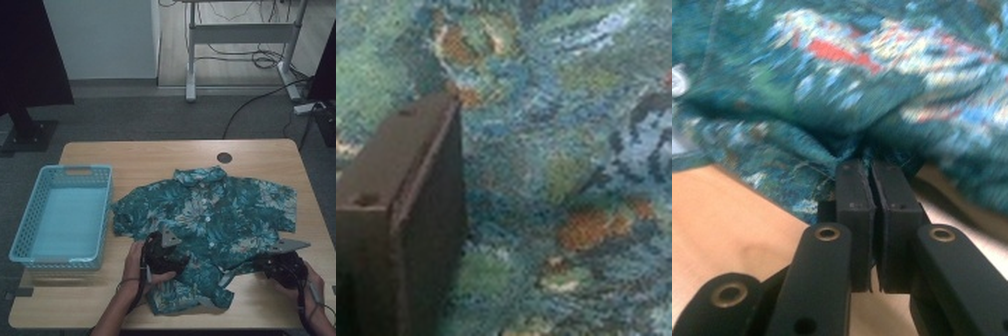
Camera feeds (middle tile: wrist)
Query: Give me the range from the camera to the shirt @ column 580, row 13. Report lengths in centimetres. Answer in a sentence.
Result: From where the picture was taken, the shirt @ column 580, row 13 is about 11.7 centimetres away.
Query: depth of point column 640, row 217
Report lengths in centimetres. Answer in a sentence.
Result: The estimated depth of point column 640, row 217 from the camera is 9.6 centimetres.
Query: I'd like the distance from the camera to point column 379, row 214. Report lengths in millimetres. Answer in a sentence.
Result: The z-distance from the camera to point column 379, row 214 is 71 millimetres.
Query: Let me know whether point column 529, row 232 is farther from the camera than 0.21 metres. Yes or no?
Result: No
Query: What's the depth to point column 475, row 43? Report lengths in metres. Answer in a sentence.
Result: From the viewpoint of this photo, point column 475, row 43 is 0.113 metres away.
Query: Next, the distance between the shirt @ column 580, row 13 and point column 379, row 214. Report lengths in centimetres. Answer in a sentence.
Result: The segment joining the shirt @ column 580, row 13 and point column 379, row 214 has a length of 6.3 centimetres.
